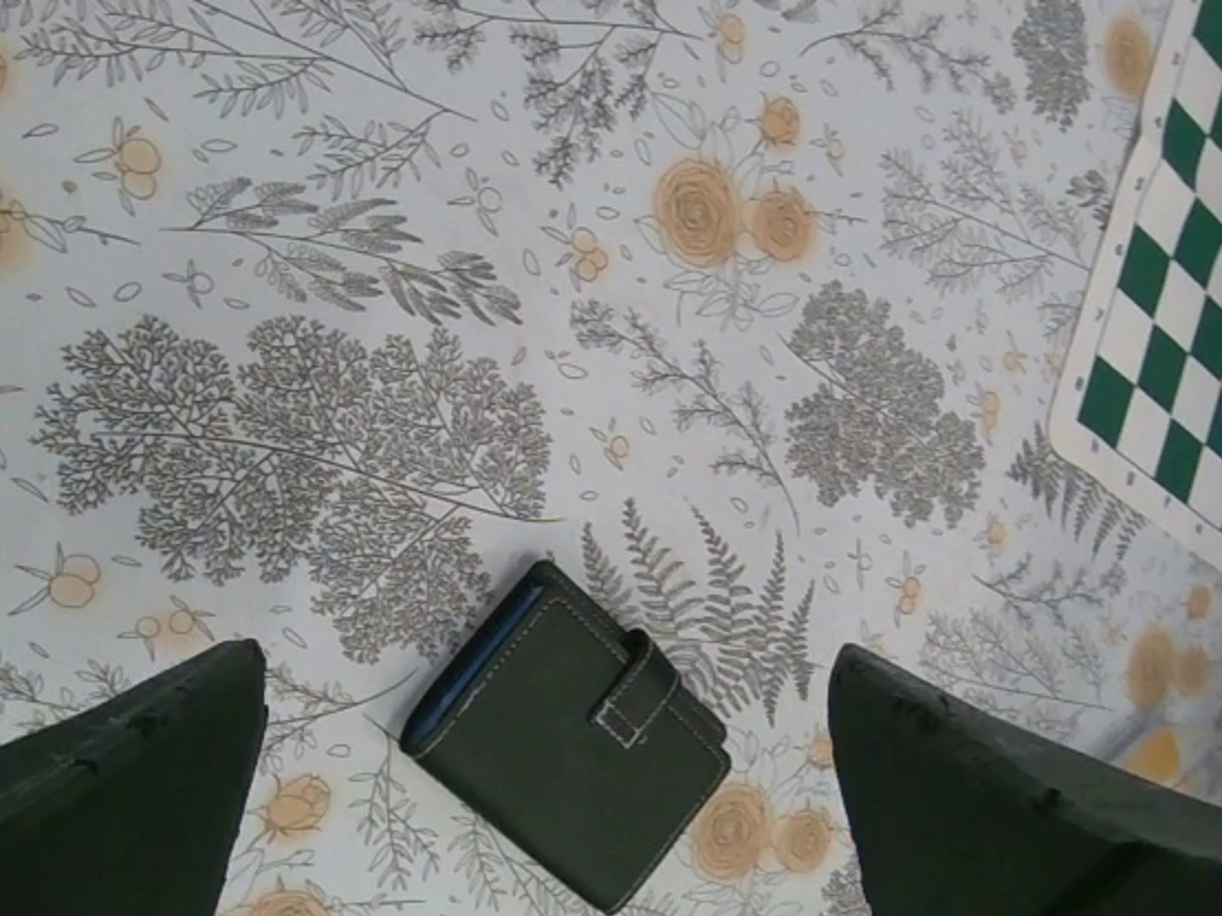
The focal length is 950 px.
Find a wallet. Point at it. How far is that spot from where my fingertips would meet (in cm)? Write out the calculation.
Where the fingertips would meet: at (536, 658), depth: about 14.9 cm
Wallet: at (571, 734), depth: about 31.2 cm
Ahead = object depth - fingertip depth = 31.2 - 14.9 = 16.3 cm
Right of the fingertips: about 0.9 cm
Down from the fingertips: about 4.6 cm
Straight-line distance = sqrt(ahead^2 + right^2 + down^2) = sqrt(16.3^2 + 0.9^2 + 4.6^2) = 17.0 cm
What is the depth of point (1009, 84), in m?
0.426
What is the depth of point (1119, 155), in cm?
46.8
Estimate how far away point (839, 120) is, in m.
0.380
